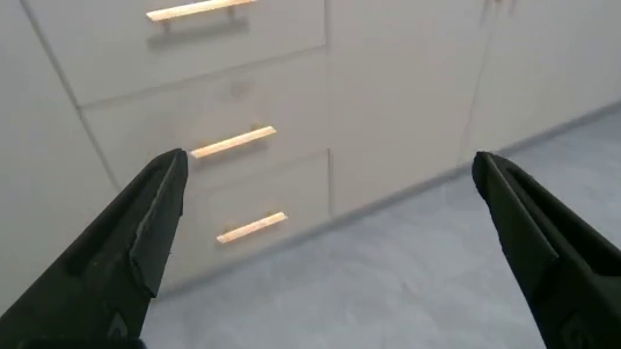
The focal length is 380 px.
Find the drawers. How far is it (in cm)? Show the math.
Pixel: (202, 68)
Edge pixels: (46, 33), (324, 33)
Span in the image = 324 − 46 = 278 px
True span ≈ 40.8 cm
Depth = focal length × true span ÷ span in the image = 380 × 40.8 ÷ 278 = 55.8 cm
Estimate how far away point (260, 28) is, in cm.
59.6
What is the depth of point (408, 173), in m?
1.039
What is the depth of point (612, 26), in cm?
110.2
